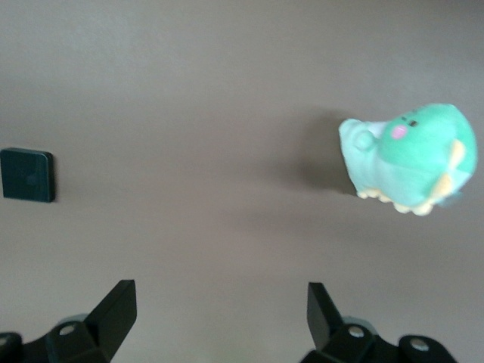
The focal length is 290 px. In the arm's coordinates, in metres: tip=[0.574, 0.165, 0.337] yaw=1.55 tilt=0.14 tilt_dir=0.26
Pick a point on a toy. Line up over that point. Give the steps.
Toy: at (412, 160)
Where the gripper would land: (227, 168)
Offset right in the picture: about 0.212 m
Offset up in the picture: about 0.038 m
Picture right, in the arm's axes = (cos(yaw), sin(yaw)) = (cos(1.55), sin(1.55)) = (0.021, 1.000)
Picture up, in the arm's axes = (-sin(yaw), cos(yaw)) = (-1.000, 0.021)
Move = offset right * picture right + offset up * picture up = 0.212 * (0.021, 1.000) + 0.038 * (-1.000, 0.021) = (-0.034, 0.213) m
New position = tip + move = (0.574, 0.165) + (-0.034, 0.213) = (0.540, 0.378) m
Distance to move = sqrt((-0.034)^2 + 0.213^2) = 0.216 m
Lined up to begin with (within 0.02 m)? 0.216 >= 0.02, so no
